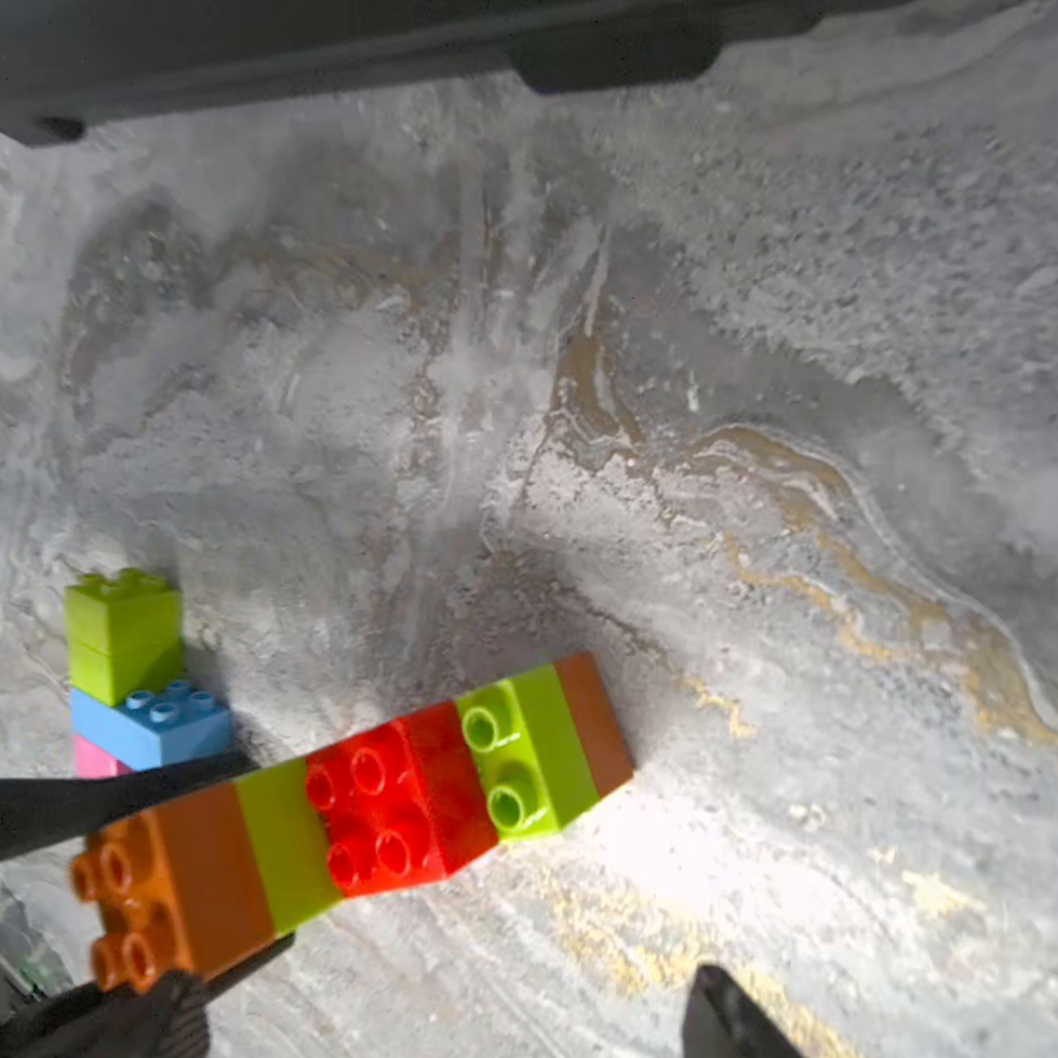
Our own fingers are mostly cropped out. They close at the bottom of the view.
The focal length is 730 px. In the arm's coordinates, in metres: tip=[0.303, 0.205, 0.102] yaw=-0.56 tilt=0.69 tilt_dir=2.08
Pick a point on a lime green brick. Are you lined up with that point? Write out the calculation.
Lime green brick: at (518, 732)
Going straight down, the gripper lands at: (692, 776)
Error right in the image ~ -0.024 m
Error up in the image ~ 0.016 m
Image right, in the arm's axes = (cos(yaw), sin(yaw)) = (cos(-0.56), sin(-0.56)) = (0.847, -0.531)
Image up, in the arm's axes = (-sin(yaw), cos(yaw)) = (0.531, 0.847)
Move = error right * image right + error up * image up = -0.024 * (0.847, -0.531) + 0.016 * (0.531, 0.847) = (-0.012, 0.026) m
Target = tip + move = (0.303, 0.205) + (-0.012, 0.026) = (0.291, 0.231) m
Length of the move = sqrt((-0.012)**2 + 0.026**2) = 0.029 m
Lined up (within 0.02 m)? 0.029 >= 0.02, so no
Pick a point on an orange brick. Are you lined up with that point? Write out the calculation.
Orange brick: at (165, 871)
Going straight down, the gripper lands at: (692, 776)
Error right in the image ~ -0.069 m
Error up in the image ~ -0.004 m
Image right, in the arm's axes = (cos(yaw), sin(yaw)) = (cos(-0.56), sin(-0.56)) = (0.847, -0.531)
Image up, in the arm's axes = (-sin(yaw), cos(yaw)) = (0.531, 0.847)
Move = error right * image right + error up * image up = -0.069 * (0.847, -0.531) + (-0.004) * (0.531, 0.847) = (-0.061, 0.033) m
Target = tip + move = (0.303, 0.205) + (-0.061, 0.033) = (0.242, 0.238) m
Length of the move = sqrt((-0.061)**2 + 0.033**2) = 0.069 m
Lined up (within 0.02 m)? 0.069 >= 0.02, so no
